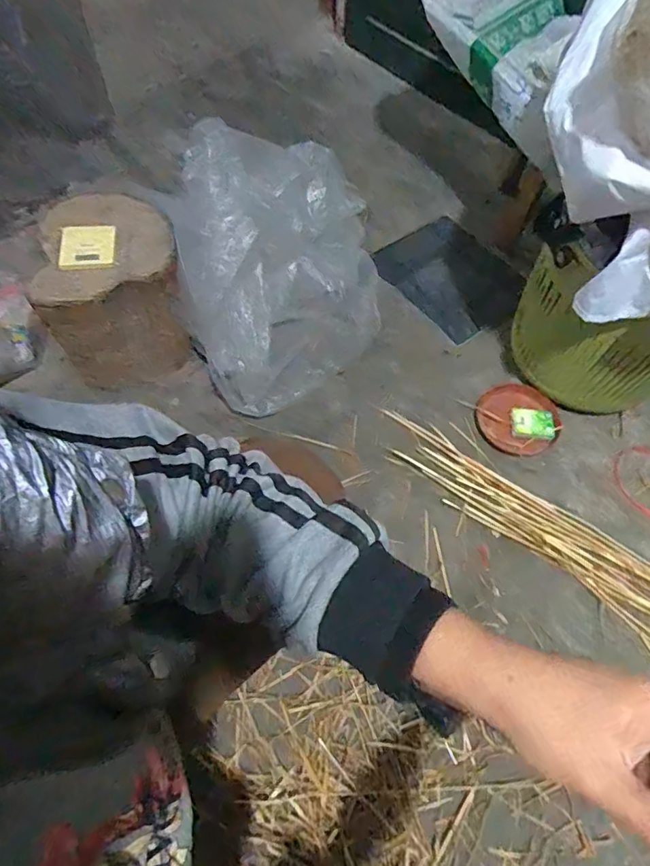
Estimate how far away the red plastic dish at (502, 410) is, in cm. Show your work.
Opposite edges: (474, 419), (560, 419)
Actual span ~ 15.9 cm
Span in the image = 560 - 474 = 86 px
Focal length ~ 520 px
Depth = focal length * actual span / span in the image = 520 * 15.9 / 86 = 96.1 cm
